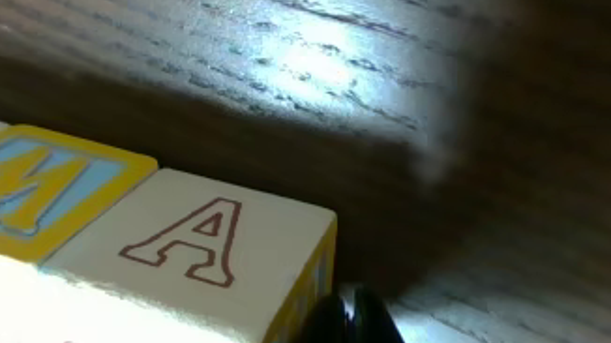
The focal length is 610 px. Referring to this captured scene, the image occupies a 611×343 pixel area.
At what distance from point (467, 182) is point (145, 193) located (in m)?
0.049

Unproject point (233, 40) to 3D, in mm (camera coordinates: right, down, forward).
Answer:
(-10, -19, 87)

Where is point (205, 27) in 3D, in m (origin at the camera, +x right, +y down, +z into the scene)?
(-0.014, -0.021, 0.088)

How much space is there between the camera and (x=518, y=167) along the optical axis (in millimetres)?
81

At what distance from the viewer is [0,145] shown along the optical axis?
0.104 metres

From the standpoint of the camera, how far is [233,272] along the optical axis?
82mm

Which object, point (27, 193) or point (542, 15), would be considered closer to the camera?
point (542, 15)

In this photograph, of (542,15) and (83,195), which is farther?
(83,195)

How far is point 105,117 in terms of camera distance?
0.102m

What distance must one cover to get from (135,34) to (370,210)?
0.146 ft

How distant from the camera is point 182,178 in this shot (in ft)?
0.325

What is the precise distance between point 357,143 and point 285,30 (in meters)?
0.019

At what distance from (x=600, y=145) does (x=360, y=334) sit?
0.039 m

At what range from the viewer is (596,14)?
6.9cm

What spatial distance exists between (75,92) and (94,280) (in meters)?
0.037

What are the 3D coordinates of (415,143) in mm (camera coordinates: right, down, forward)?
(15, -4, 85)

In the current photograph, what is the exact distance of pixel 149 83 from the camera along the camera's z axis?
9.6cm

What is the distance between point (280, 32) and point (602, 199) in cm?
4.9

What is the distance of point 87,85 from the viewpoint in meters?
0.100

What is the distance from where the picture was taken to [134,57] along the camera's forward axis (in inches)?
3.71
